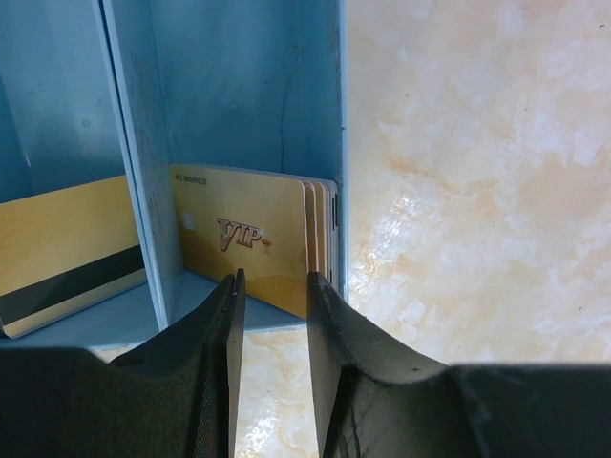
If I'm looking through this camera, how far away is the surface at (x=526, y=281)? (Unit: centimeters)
About 26.0 cm.
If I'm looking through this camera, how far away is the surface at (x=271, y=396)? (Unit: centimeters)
About 26.8 cm.
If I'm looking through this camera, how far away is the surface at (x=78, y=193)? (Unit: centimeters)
About 17.1 cm.
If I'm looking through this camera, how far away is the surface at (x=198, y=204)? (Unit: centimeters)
About 18.9 cm.
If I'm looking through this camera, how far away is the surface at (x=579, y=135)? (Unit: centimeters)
About 23.2 cm.
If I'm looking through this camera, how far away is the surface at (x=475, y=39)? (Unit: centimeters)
About 20.8 cm.
